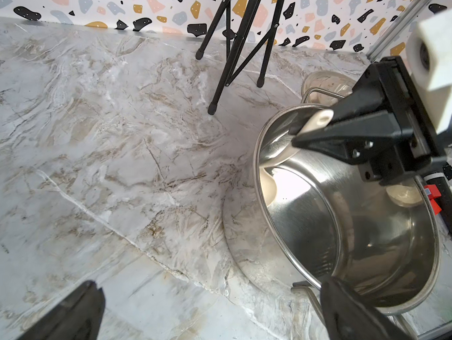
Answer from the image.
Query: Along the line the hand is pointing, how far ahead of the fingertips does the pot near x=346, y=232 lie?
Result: 26.3 cm
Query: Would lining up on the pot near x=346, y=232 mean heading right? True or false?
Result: true
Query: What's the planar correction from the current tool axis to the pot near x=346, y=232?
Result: 25.7 cm right / 21.5 cm down
